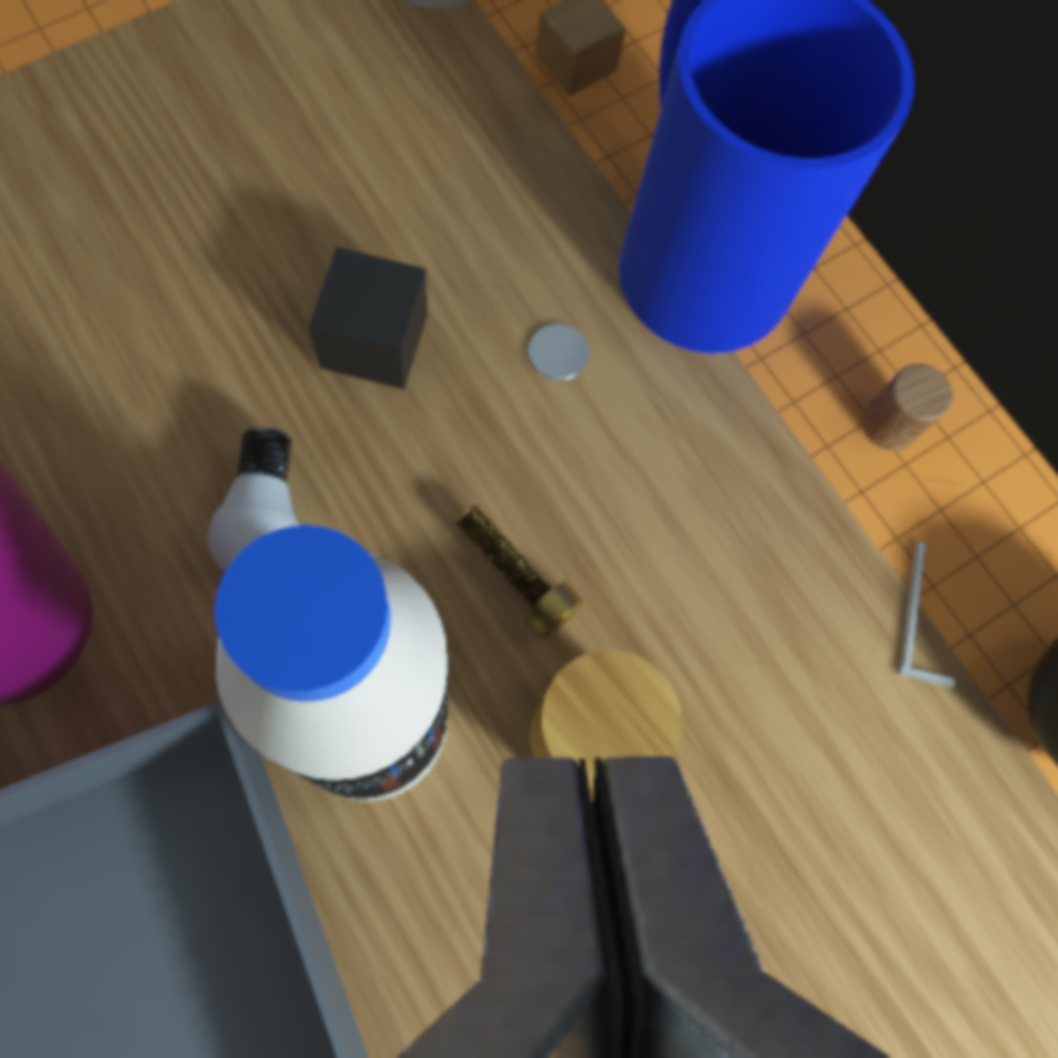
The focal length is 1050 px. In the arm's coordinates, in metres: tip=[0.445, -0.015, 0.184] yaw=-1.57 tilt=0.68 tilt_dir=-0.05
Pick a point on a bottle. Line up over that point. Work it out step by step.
Bottle: pixel (320, 646)
Where the gripper would land, going straight down: (495, 851)
Error right in the picture ≈ -0.037 m
Error up in the picture ≈ 0.034 m
Picture right, in the arm's axes = (cos(yaw), sin(yaw)) = (cos(-1.57), sin(-1.57)) = (0.001, -1.000)
Picture up, in the arm's axes = (-sin(yaw), cos(yaw)) = (1.000, 0.001)
Move = error right * picture right + error up * picture up = -0.037 * (0.001, -1.000) + 0.034 * (1.000, 0.001) = (0.034, 0.037) m
Target = tip + move = (0.445, -0.015) + (0.034, 0.037) = (0.479, 0.022) m
Distance to move = sqrt(0.034^2 + 0.037^2) = 0.050 m
Lined up already (within 0.02 m)? 0.050 >= 0.02, so no
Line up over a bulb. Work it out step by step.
Bulb: pixel (254, 494)
Where the gripper would land, going straight down: (495, 851)
Error right in the picture ≈ -0.076 m
Error up in the picture ≈ 0.109 m
Picture right, in the arm's axes = (cos(yaw), sin(yaw)) = (cos(-1.57), sin(-1.57)) = (0.001, -1.000)
Picture up, in the arm's axes = (-sin(yaw), cos(yaw)) = (1.000, 0.001)
Move = error right * picture right + error up * picture up = -0.076 * (0.001, -1.000) + 0.109 * (1.000, 0.001) = (0.109, 0.076) m
Target = tip + move = (0.445, -0.015) + (0.109, 0.076) = (0.554, 0.061) m
Distance to move = sqrt(0.109^2 + 0.076^2) = 0.133 m
Lined up already (within 0.02 m)? 0.133 >= 0.02, so no
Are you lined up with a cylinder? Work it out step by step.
Cylinder: pixel (607, 710)
Where the gripper would land, going straight down: (495, 851)
Error right in the picture ≈ 0.030 m
Error up in the picture ≈ 0.038 m
Picture right, in the arm's axes = (cos(yaw), sin(yaw)) = (cos(-1.57), sin(-1.57)) = (0.001, -1.000)
Picture up, in the arm's axes = (-sin(yaw), cos(yaw)) = (1.000, 0.001)
Move = error right * picture right + error up * picture up = 0.030 * (0.001, -1.000) + 0.038 * (1.000, 0.001) = (0.038, -0.030) m
Target = tip + move = (0.445, -0.015) + (0.038, -0.030) = (0.483, -0.045) m
Distance to move = sqrt(0.038^2 + (-0.030)^2) = 0.048 m
Lined up (within 0.02 m)? 0.048 >= 0.02, so no
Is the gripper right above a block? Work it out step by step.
Block: pixel (369, 318)
Where the gripper would land, going straight down: (495, 851)
Error right in the picture ≈ -0.041 m
Error up in the picture ≈ 0.168 m
Picture right, in the arm's axes = (cos(yaw), sin(yaw)) = (cos(-1.57), sin(-1.57)) = (0.001, -1.000)
Picture up, in the arm's axes = (-sin(yaw), cos(yaw)) = (1.000, 0.001)
Move = error right * picture right + error up * picture up = -0.041 * (0.001, -1.000) + 0.168 * (1.000, 0.001) = (0.168, 0.041) m
Target = tip + move = (0.445, -0.015) + (0.168, 0.041) = (0.613, 0.026) m
Distance to move = sqrt(0.168^2 + 0.041^2) = 0.173 m
Lined up (within 0.02 m)? 0.173 >= 0.02, so no
